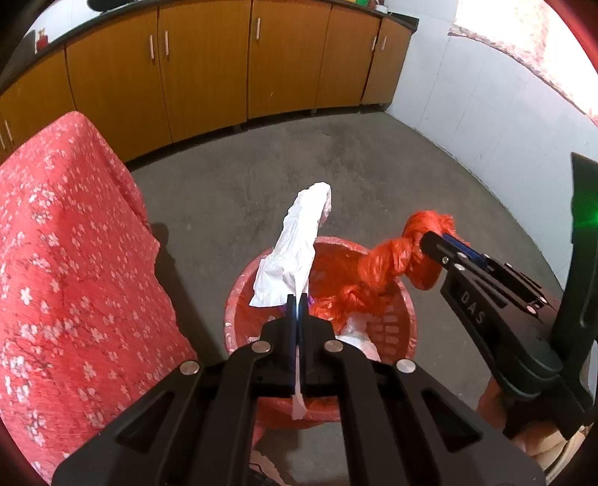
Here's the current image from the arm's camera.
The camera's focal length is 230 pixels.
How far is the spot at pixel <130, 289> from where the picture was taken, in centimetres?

21.8 cm

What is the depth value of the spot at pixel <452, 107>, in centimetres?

105.8 cm

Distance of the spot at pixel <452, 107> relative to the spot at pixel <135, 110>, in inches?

68.8 in

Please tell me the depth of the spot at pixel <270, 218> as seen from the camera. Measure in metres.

0.750 m

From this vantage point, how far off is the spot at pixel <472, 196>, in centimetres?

101.3 cm

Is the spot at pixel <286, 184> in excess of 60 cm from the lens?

Yes

